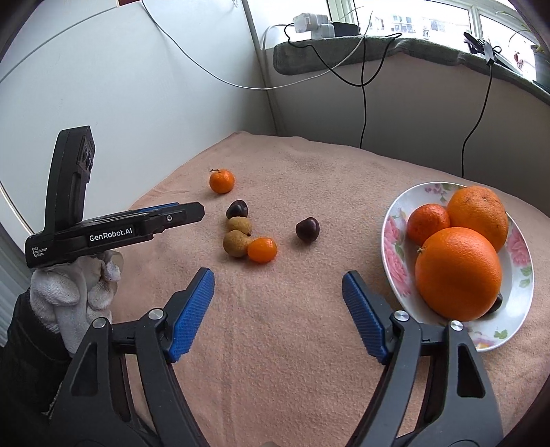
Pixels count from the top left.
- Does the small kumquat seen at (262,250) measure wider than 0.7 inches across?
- yep
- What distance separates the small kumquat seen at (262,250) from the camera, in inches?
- Around 7.6 inches.
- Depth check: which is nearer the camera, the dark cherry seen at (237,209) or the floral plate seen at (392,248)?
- The floral plate, it seems.
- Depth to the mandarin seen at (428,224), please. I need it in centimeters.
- 13.6 centimeters.
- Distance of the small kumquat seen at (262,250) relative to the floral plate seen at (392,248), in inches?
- approx 4.5 inches
